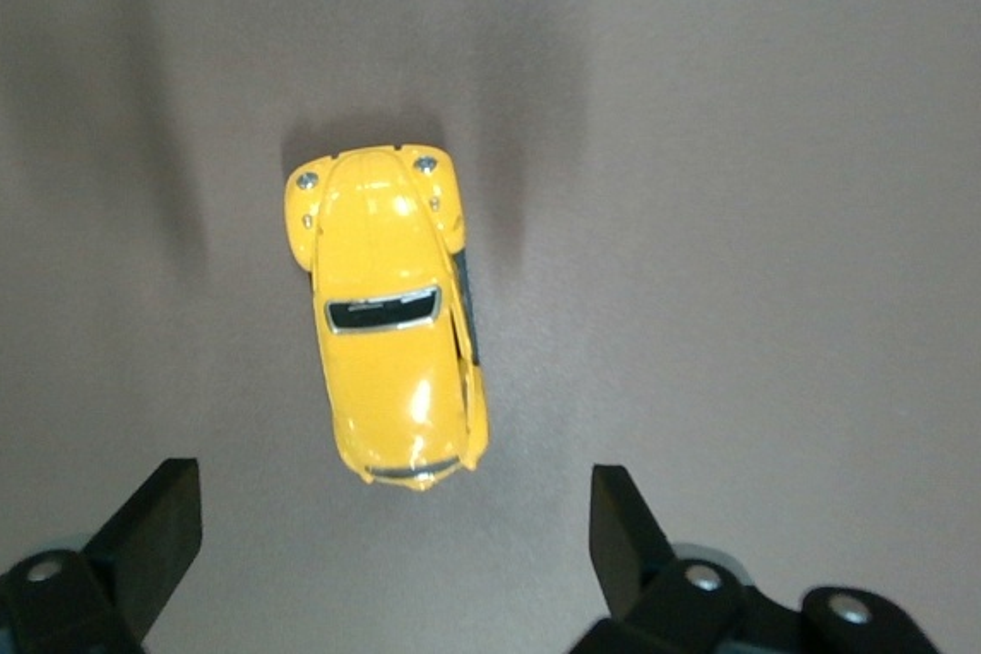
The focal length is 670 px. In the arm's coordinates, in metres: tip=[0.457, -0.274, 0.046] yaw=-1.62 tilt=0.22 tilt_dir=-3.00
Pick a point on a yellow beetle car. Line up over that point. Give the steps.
Yellow beetle car: pixel (389, 312)
Going straight down, the gripper lands at: (398, 453)
Offset right in the image ~ 0.000 m
Offset up in the image ~ 0.041 m
Image right, in the arm's axes = (cos(yaw), sin(yaw)) = (cos(-1.62), sin(-1.62)) = (-0.049, -0.999)
Image up, in the arm's axes = (-sin(yaw), cos(yaw)) = (0.999, -0.049)
Move = offset right * image right + offset up * image up = 0.000 * (-0.049, -0.999) + 0.041 * (0.999, -0.049) = (0.041, -0.002) m
Target = tip + move = (0.457, -0.274) + (0.041, -0.002) = (0.498, -0.276) m
Distance to move = sqrt(0.041**2 + (-0.002)**2) = 0.041 m
Already lined up (within 0.02 m)? 0.041 >= 0.02, so no
